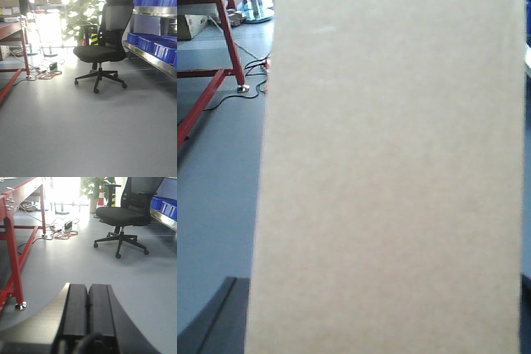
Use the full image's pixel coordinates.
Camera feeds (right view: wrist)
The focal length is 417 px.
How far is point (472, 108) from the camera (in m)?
0.08
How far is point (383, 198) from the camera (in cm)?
7.9
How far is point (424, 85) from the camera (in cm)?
8.1
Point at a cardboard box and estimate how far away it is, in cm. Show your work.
Position in the image: (385, 212)
Edges: (258, 199), (522, 205)
Span in pixels = sqrt((522 - 258)**2 + (205 - 199)**2) = 264 px
Physical span ~ 5.0 cm
Depth = focal length * physical span / span in pixels = 417 * 5.0 / 264 = 7.9 cm
